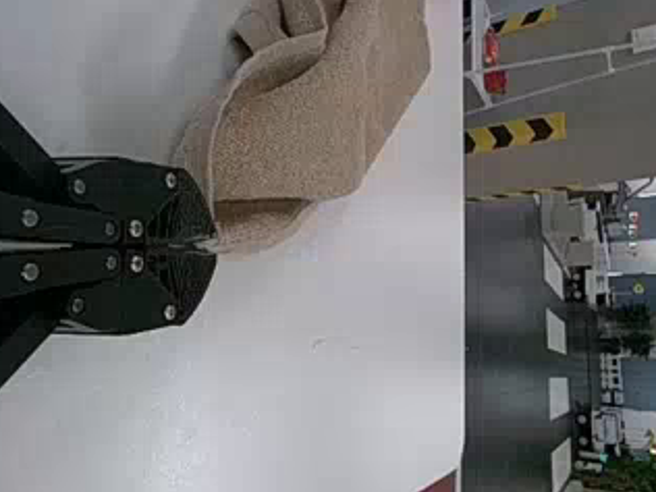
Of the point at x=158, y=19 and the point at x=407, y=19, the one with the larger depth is the point at x=407, y=19.
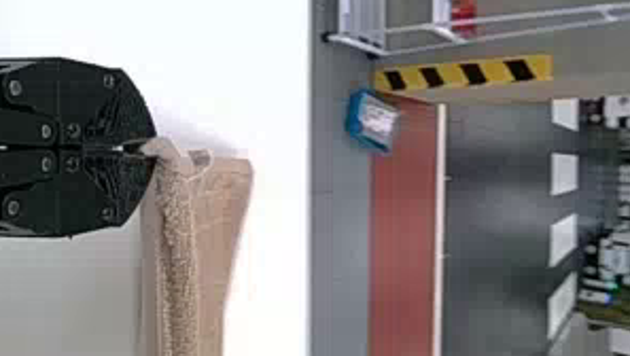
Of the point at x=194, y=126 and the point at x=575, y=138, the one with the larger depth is the point at x=575, y=138.
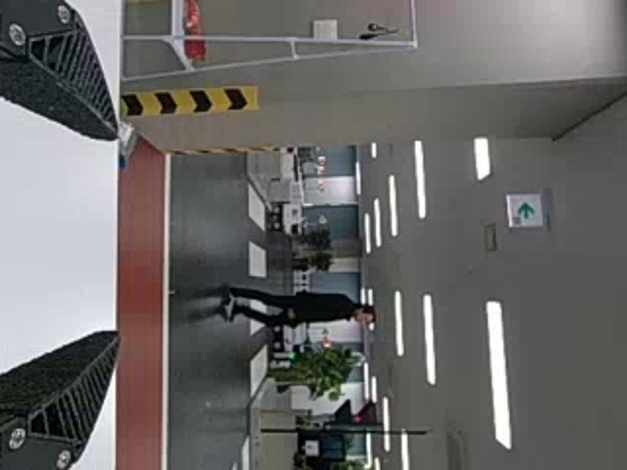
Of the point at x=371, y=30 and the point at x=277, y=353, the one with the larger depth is the point at x=277, y=353.
